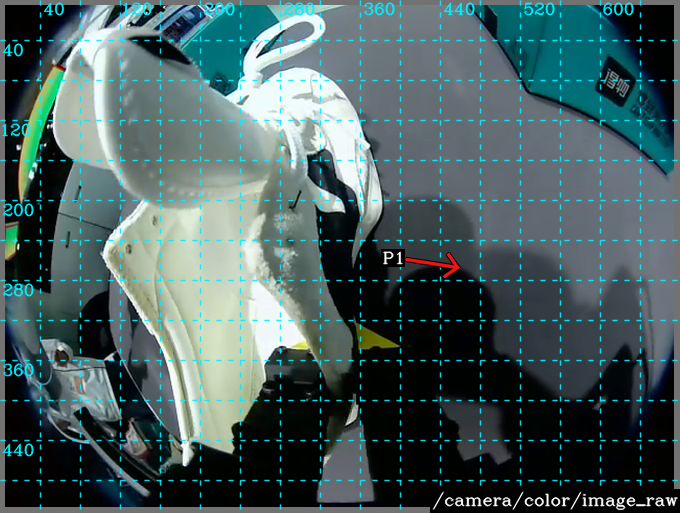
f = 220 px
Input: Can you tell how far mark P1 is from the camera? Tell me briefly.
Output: Estimated at 13.0 cm.
